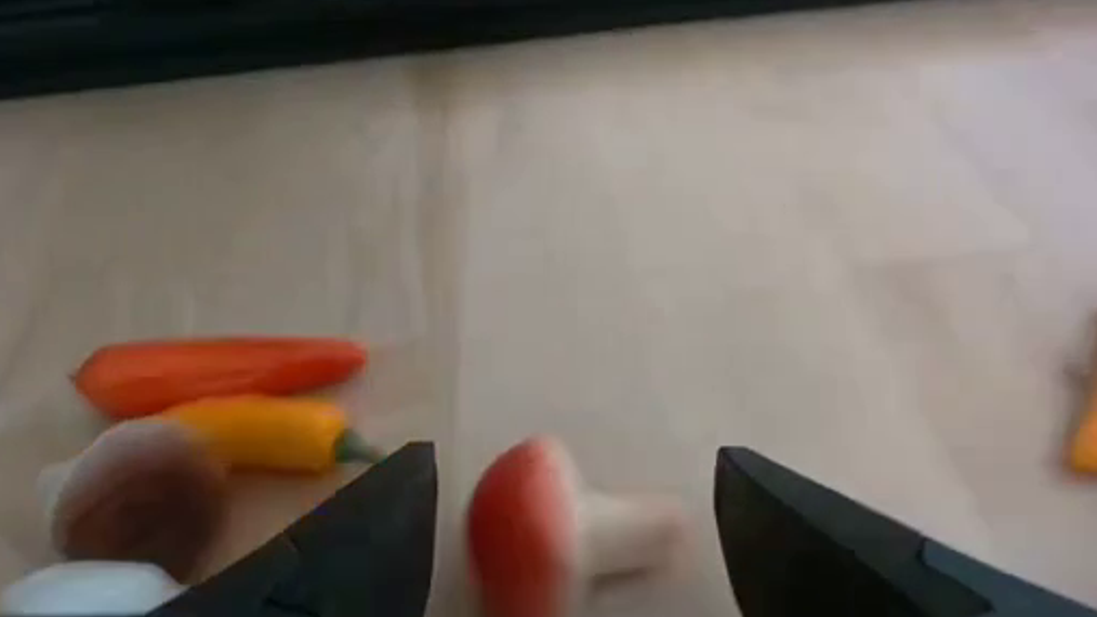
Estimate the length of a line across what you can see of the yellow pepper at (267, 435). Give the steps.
True size ~ 1.4 cm
Endpoints: (267, 397), (267, 473)
Size in pixels = 473 - 397 = 76 px
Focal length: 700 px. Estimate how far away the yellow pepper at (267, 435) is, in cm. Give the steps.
Distance from the camera = focal length * true size / size in pixels = 700 * 1.4 / 76 = 12.9 cm
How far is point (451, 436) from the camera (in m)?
0.13
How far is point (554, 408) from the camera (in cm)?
13.7
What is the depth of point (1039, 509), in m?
0.12
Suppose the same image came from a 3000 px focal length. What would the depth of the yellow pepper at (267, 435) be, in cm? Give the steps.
Distance from the camera = focal length * true size / size in pixels = 3000 * 1.4 / 76 = 55.3 cm
